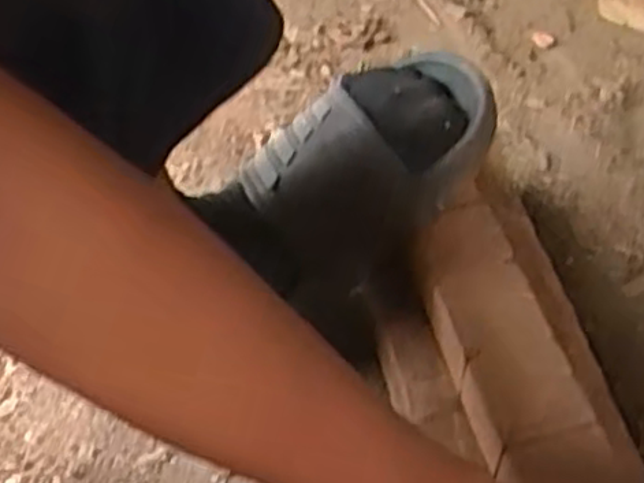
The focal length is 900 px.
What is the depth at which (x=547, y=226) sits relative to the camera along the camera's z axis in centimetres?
62.5

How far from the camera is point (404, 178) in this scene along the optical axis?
48.4cm

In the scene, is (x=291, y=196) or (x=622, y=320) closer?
(x=291, y=196)

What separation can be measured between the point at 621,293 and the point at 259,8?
0.32 m

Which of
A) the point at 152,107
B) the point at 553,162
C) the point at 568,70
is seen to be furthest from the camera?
the point at 568,70

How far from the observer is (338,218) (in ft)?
1.67

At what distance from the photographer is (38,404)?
597mm

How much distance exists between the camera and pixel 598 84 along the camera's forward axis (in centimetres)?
71.6

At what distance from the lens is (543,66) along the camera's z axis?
2.437ft

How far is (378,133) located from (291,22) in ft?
1.20

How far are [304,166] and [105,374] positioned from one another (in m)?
0.23

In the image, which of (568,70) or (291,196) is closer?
(291,196)

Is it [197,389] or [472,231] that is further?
[472,231]

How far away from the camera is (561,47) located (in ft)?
2.47

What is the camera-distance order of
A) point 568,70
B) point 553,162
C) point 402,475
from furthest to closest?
point 568,70
point 553,162
point 402,475

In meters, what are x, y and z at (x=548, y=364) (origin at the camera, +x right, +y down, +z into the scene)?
(0.118, 0.064, 0.459)

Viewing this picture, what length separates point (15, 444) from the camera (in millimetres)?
578

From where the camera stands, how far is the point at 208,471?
551mm

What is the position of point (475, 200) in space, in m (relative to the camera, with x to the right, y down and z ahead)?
(0.086, -0.023, 0.498)

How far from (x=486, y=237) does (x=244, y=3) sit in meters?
0.19

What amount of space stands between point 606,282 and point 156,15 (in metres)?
0.35

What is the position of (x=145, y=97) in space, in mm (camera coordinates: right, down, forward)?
(-79, -64, 410)

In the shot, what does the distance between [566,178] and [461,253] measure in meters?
0.20
